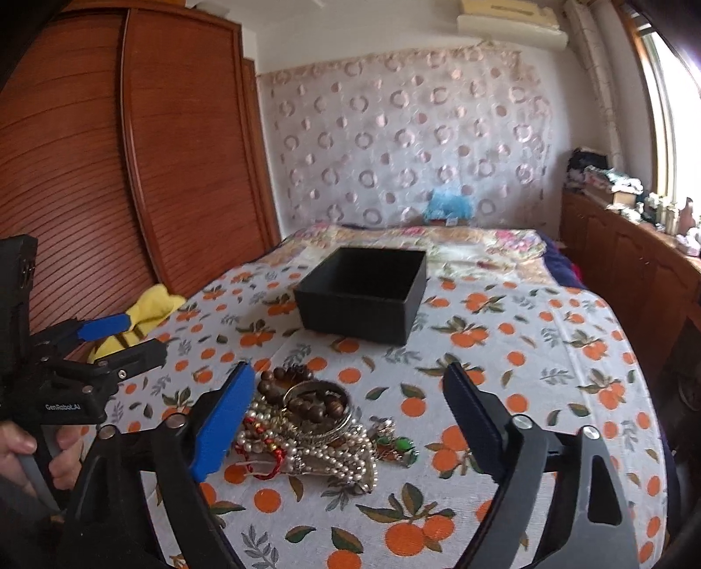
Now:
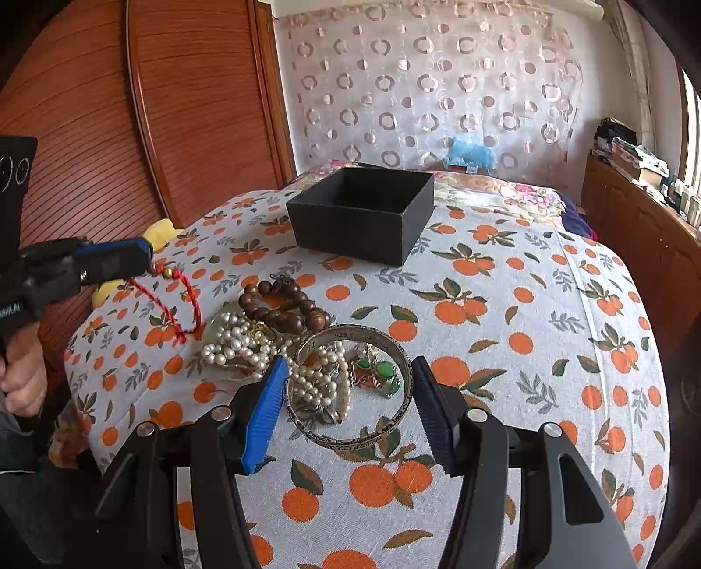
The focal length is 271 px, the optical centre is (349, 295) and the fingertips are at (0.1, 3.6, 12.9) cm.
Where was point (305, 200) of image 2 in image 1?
[309, 287]
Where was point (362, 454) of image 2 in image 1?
[392, 516]
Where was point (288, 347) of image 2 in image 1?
[313, 431]
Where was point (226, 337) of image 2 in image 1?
[255, 425]
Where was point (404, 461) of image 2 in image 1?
[429, 517]
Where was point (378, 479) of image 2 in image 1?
[409, 533]
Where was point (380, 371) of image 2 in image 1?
[398, 446]
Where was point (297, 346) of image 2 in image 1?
[321, 430]
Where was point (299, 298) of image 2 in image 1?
[315, 386]
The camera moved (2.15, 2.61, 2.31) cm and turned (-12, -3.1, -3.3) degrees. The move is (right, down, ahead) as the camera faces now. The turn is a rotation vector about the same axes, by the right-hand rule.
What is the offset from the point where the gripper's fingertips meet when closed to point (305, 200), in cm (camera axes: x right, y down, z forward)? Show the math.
Same point in image 1: (309, 287)
Lens distortion: too large to triangulate
Depth ≈ 29.0 cm
Right of the camera ≈ -4.9 cm
Down from the camera ≈ -10.7 cm
Offset = (right, down, depth) - fingertips = (-4.9, -10.7, 29.0) - (0.1, 3.6, 12.9) = (-5.0, -14.3, 16.1) cm
Between the fingers? no
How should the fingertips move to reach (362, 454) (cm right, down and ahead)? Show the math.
Same point in image 1: (392, 516)
Lens distortion: too large to triangulate
Depth ≈ 13.4 cm
Right of the camera ≈ 0.7 cm
Down from the camera ≈ 9.1 cm
Offset = (right, down, depth) - fingertips = (0.7, 9.1, 13.4) - (0.1, 3.6, 12.9) = (0.6, 5.5, 0.5) cm
Between the fingers? no
